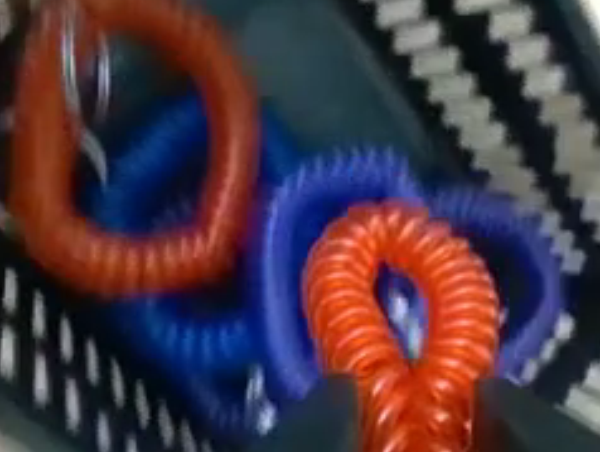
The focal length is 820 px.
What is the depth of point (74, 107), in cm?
13.9
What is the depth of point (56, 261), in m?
0.140
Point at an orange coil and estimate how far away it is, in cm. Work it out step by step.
Pixel: (117, 266)
Opposite edges: (13, 127), (257, 146)
Span in the image = √((257 − 13)² + (146 − 127)²) = 245 px
Actual span ≈ 4.3 cm
Depth = focal length × actual span / span in the image = 820 × 4.3 / 245 = 14.4 cm
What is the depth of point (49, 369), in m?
0.135
